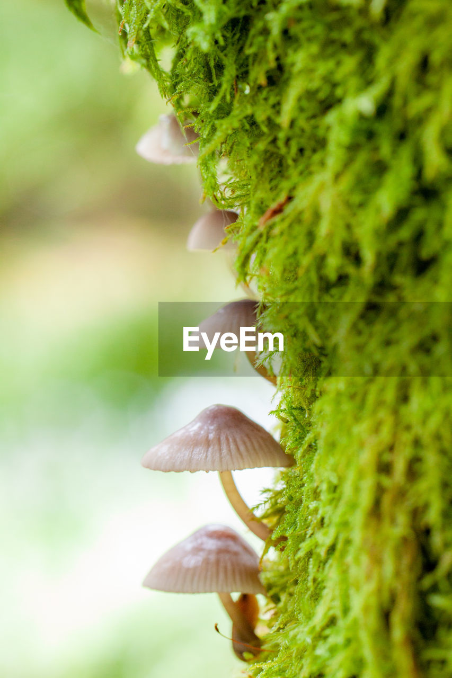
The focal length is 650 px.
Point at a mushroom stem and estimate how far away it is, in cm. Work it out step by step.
Position in the image: (243, 507)
Edge pixels: (219, 471), (266, 540)
Apparent size = sqrt((266 - 219)^2 + (540 - 471)^2) = 83 px
True size: about 1.4 cm
Depth = focal length * true size / apparent size = 650 * 1.4 / 83 = 11.0 cm
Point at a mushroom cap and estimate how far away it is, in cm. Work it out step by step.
Position in the image: (217, 444)
Edge pixels: (145, 453), (278, 443)
Apparent size = sqrt((278 - 145)^2 + (453 - 443)^2) = 133 px
True size: about 1.8 cm
Depth = focal length * true size / apparent size = 650 * 1.8 / 133 = 8.8 cm
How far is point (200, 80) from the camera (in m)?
0.09
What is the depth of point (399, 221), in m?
0.06
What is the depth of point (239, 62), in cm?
7.6
